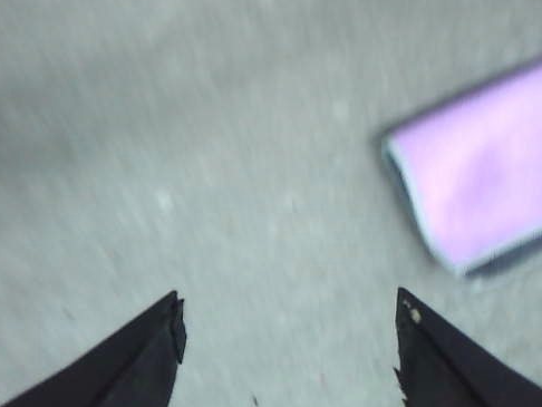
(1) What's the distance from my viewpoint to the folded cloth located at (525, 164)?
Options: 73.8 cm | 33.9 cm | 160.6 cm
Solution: 33.9 cm
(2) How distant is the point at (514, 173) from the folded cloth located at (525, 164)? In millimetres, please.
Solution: 11 mm
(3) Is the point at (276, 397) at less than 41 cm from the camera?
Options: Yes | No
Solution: Yes
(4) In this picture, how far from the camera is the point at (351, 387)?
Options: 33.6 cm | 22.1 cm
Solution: 33.6 cm
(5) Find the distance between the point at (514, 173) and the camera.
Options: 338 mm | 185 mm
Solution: 338 mm
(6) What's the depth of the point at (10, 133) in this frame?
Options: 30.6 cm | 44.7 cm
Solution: 30.6 cm
